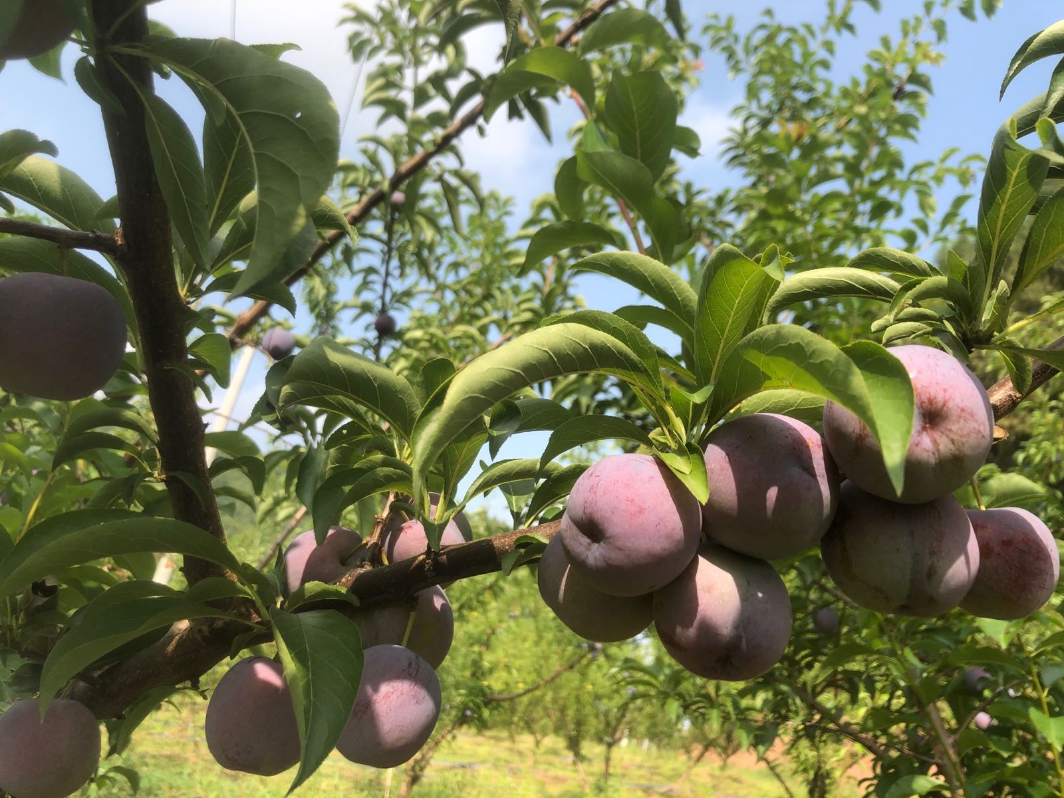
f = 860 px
**Could you tell me the width of the green leaf at (268, 133)? Round it.**
2 inches

**Tell me how far into the scene the thick branch at (218, 636) sits, measured from the camera. Round it.**
16 inches

**Is the plum cluster at (386, 664)'s width under 1.8 inches?**
nope

